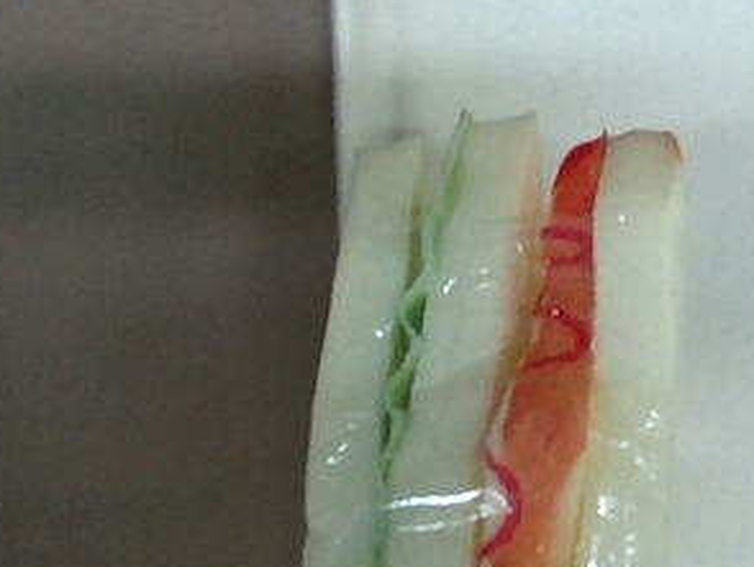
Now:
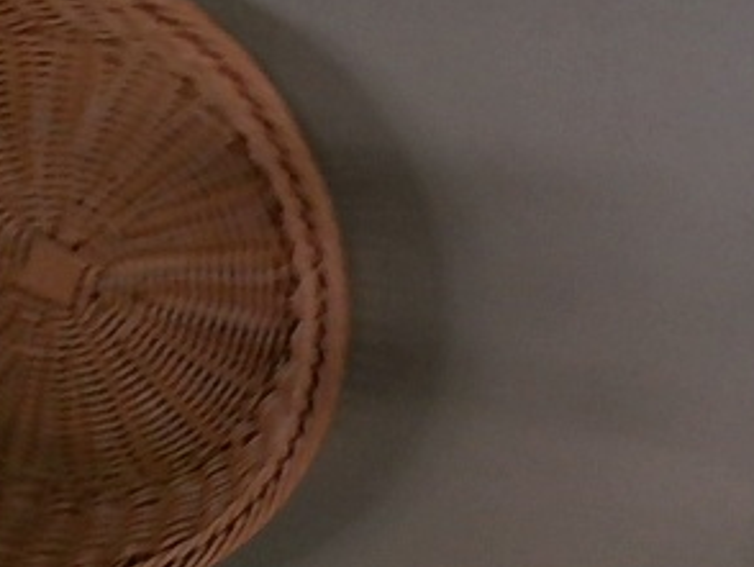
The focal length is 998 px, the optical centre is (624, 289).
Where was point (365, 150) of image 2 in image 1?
out of view
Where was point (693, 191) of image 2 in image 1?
out of view
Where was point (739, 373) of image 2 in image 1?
[164, 503]
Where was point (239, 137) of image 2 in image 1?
out of view
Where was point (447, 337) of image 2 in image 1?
out of view
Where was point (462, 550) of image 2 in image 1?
out of view
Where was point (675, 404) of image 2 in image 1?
out of view
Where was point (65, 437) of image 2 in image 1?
out of view
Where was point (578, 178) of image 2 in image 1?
out of view
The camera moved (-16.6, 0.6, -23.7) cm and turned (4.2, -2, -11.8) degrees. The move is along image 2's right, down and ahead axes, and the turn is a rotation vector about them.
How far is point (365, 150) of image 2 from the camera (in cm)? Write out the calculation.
Same point in image 1: out of view, so can't triangulate
Estimated depth ~ 45.8 cm
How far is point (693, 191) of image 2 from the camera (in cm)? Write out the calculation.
Same point in image 1: out of view, so can't triangulate
Estimated depth ~ 45.8 cm
